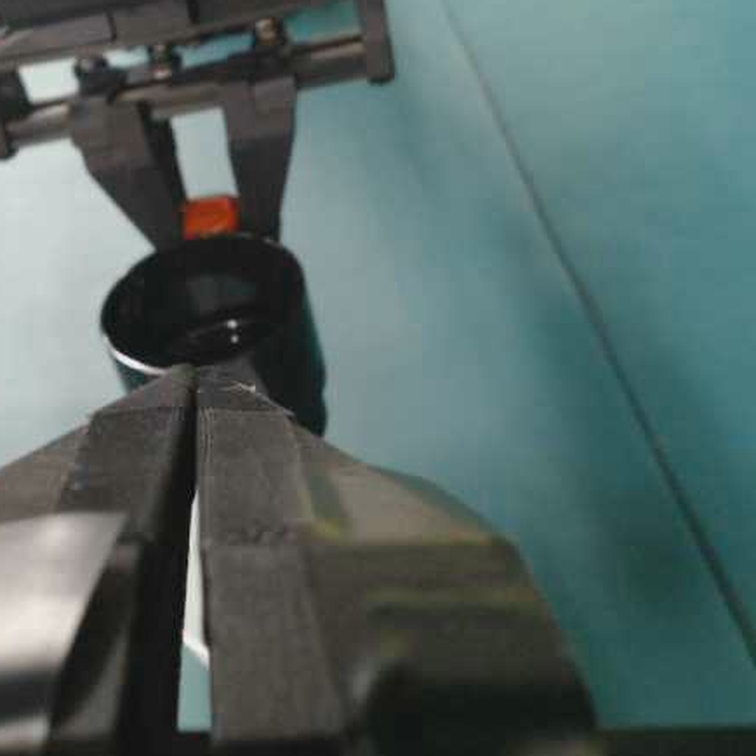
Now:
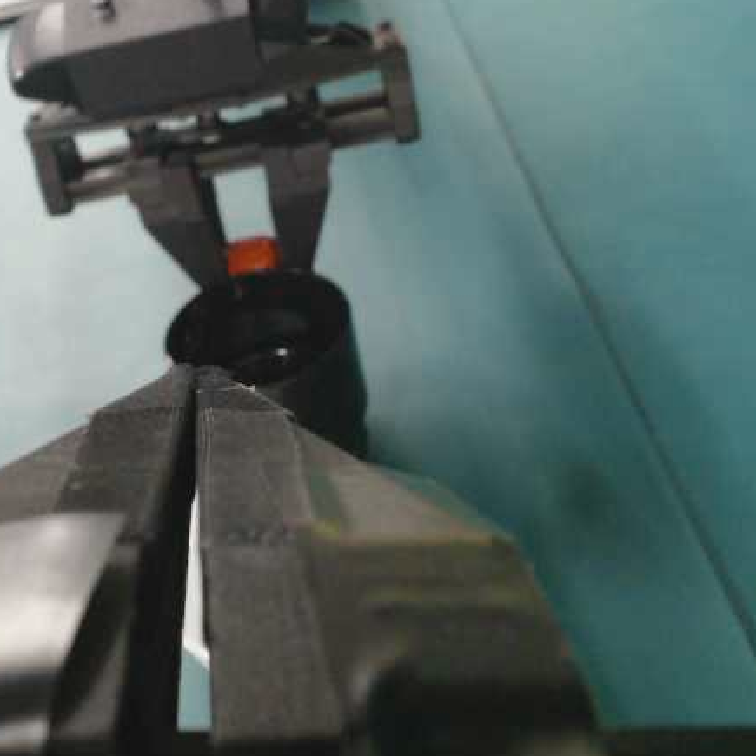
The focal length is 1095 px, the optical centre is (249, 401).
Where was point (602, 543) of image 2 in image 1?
[600, 545]
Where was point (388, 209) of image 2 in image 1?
[387, 210]
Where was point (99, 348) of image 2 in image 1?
[98, 349]
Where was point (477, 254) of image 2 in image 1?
[475, 255]
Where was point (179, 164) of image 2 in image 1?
moved
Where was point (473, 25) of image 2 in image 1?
[473, 25]
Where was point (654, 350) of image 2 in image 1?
[652, 351]
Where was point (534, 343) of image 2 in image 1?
[532, 344]
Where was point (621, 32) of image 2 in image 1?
[620, 32]
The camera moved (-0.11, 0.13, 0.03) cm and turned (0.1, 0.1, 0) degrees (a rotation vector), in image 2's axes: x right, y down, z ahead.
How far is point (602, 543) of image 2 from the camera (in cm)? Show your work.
In image 1: (600, 545)
Lens distortion: small
Without the rotation = (600, 545) rotated by (-0.1, -0.1, 0) degrees = (598, 547)
Parallax in x = 598 − 602 = -4 px, too small to triangulate
Depth by eye ≈ 40.2 cm
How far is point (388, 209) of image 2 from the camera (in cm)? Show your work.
In image 1: (387, 210)
Lens distortion: small
Without the rotation = (387, 210) rotated by (-0.1, -0.1, 0) degrees = (385, 212)
Parallax in x = 385 − 388 = -3 px, too small to triangulate
Depth by eye ≈ 55.9 cm
